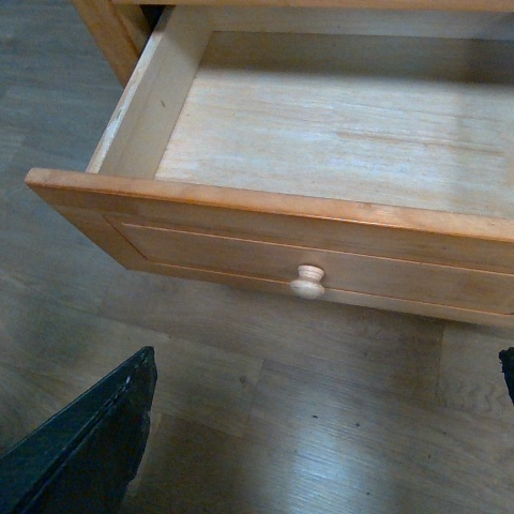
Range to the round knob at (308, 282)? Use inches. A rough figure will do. 11 in.
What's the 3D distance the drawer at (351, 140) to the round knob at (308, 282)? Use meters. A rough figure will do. 0.16 m.
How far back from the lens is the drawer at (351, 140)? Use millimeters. 383 mm.
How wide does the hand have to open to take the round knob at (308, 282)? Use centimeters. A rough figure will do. 2 cm.
